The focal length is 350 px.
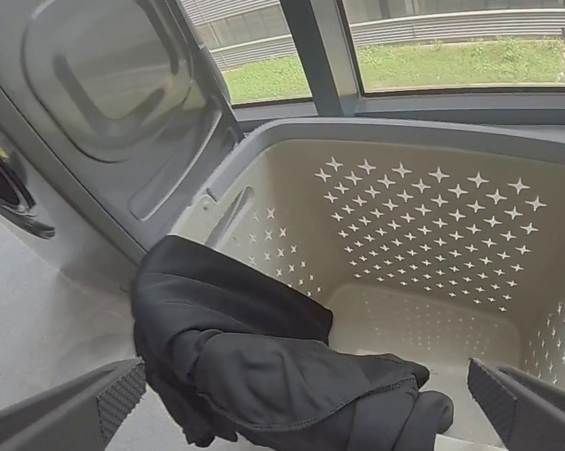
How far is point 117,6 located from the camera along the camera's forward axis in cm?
41.5

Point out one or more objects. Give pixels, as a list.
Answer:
- garment (270, 371)

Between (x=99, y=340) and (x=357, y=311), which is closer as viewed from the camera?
(x=357, y=311)

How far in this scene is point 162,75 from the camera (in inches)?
20.15

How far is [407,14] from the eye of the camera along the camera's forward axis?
2.063 feet

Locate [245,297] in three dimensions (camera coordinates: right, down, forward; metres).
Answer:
(-0.037, 0.072, 0.349)

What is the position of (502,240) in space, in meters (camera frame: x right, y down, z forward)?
(0.222, 0.019, 0.318)

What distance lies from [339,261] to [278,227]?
0.409ft

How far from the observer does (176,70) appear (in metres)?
0.534

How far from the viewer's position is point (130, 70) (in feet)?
1.504

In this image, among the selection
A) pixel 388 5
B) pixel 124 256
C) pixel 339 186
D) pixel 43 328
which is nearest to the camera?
pixel 339 186

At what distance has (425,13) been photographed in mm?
614

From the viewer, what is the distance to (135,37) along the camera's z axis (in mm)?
452

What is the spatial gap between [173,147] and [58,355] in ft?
1.947

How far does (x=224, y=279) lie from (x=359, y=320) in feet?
0.861

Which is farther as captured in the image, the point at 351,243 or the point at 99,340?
the point at 99,340

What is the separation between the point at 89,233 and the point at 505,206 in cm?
51.6

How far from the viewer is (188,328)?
10.28 inches
